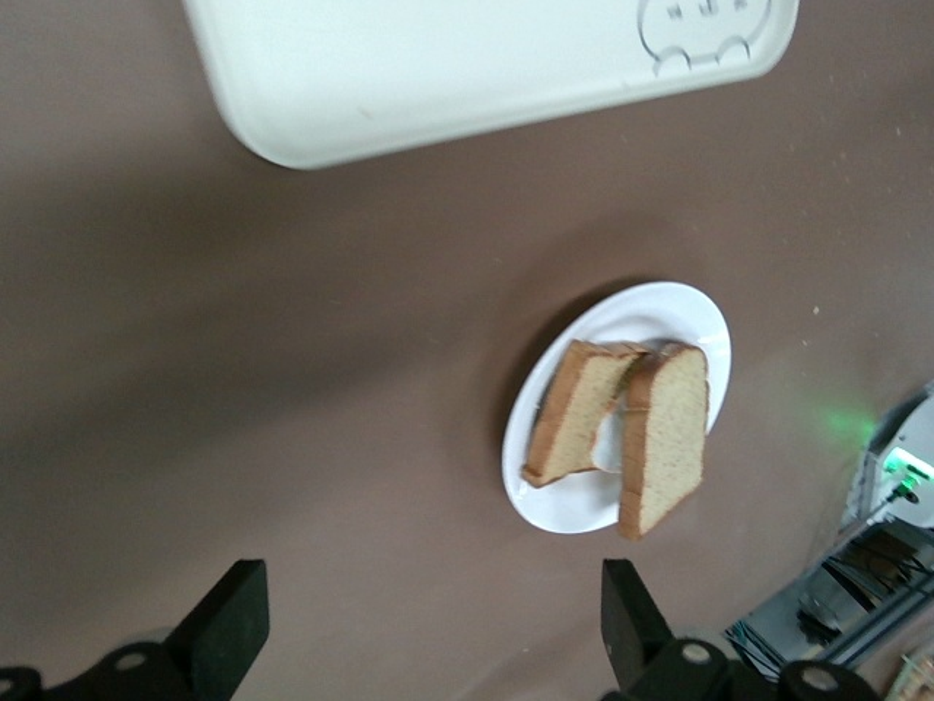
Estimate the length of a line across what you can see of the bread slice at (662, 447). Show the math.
Actual size: about 14.5 cm
Opposite edges: (656, 524), (672, 343)
Apparent size = sqrt((672 - 656)^2 + (524 - 343)^2) = 182 px
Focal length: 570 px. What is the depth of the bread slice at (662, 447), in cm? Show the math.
Distance = focal length * actual size / apparent size = 570 * 14.5 / 182 = 45.4 cm
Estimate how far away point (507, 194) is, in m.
0.350
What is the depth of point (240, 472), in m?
0.342
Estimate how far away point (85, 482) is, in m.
0.302
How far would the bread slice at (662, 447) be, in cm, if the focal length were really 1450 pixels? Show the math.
Distance = focal length * actual size / apparent size = 1450 * 14.5 / 182 = 115.5 cm
